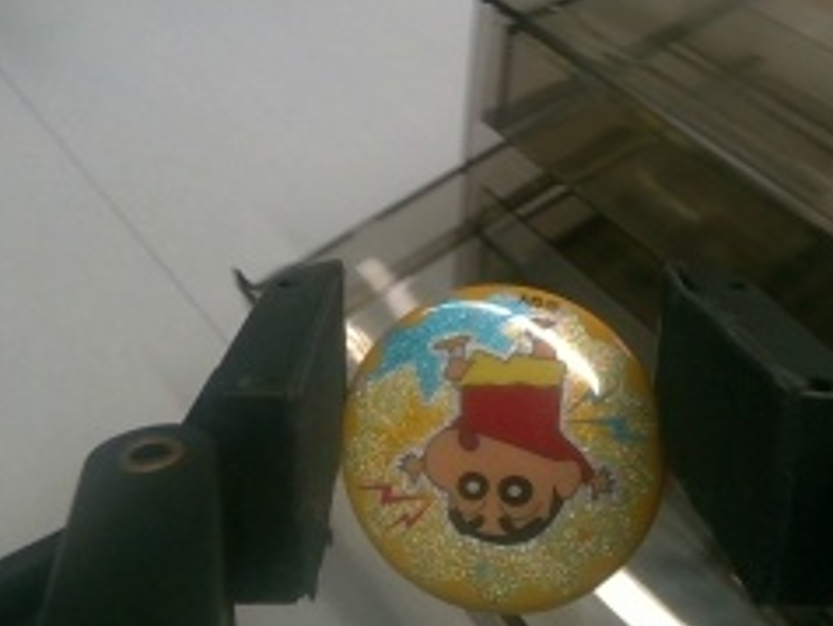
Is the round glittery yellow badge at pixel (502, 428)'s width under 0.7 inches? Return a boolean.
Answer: False
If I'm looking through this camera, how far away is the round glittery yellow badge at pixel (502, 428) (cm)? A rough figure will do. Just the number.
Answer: 8
